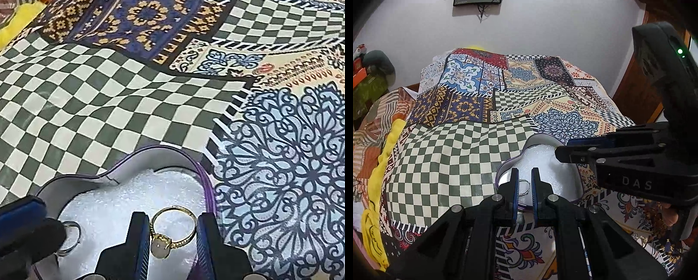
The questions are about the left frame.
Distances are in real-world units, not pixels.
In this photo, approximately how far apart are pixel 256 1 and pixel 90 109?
221mm

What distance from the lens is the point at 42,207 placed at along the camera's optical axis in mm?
133

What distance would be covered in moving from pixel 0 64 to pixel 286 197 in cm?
27.3

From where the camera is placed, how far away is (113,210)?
156 mm

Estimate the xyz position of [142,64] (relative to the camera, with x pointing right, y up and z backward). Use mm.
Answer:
(-25, 63, -256)

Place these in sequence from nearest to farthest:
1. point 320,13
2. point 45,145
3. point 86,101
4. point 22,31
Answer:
point 45,145 < point 86,101 < point 320,13 < point 22,31

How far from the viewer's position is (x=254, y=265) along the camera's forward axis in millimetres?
147

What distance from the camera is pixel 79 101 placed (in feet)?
0.761

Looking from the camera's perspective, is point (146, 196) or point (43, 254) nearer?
point (43, 254)

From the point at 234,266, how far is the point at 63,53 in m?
0.244

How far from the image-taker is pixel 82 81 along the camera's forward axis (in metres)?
0.238

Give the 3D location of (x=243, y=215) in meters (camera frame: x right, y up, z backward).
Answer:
(0.038, -0.040, -0.159)

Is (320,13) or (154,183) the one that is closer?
(154,183)

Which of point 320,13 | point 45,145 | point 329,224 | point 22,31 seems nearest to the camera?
point 329,224

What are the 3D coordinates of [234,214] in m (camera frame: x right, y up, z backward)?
(0.033, -0.040, -0.161)

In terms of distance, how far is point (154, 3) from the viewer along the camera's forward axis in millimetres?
313

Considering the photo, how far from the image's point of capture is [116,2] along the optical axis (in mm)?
316

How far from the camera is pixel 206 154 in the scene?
0.178m

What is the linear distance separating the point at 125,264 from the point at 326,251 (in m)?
0.104

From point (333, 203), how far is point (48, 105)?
0.206 metres

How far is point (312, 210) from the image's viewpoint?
148 millimetres

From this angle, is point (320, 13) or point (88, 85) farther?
point (320, 13)

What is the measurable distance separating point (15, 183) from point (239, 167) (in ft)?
0.504
